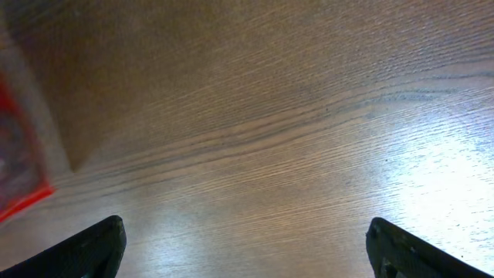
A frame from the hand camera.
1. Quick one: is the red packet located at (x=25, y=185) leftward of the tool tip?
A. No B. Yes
B
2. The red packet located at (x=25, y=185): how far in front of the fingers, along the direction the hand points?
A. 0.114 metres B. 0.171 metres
B
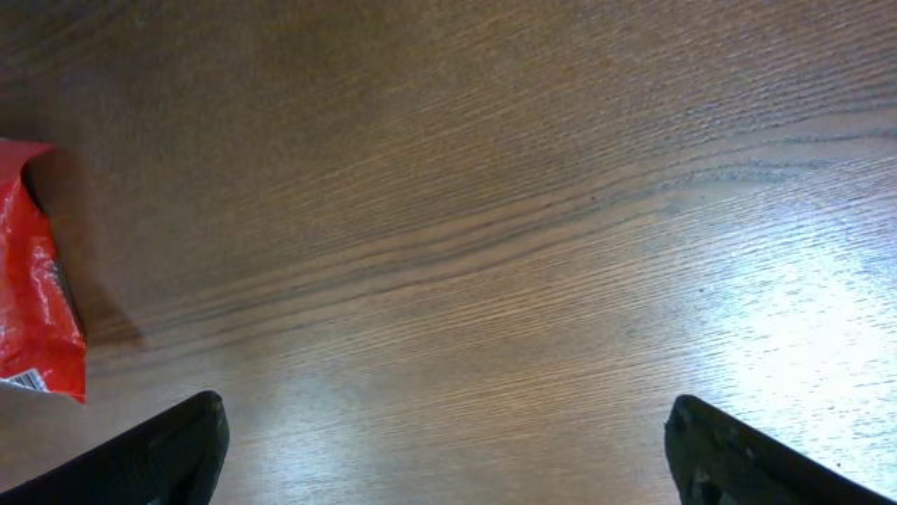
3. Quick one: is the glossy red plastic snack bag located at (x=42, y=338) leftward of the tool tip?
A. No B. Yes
B
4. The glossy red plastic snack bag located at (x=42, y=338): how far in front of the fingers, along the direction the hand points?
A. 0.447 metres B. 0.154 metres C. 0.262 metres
B
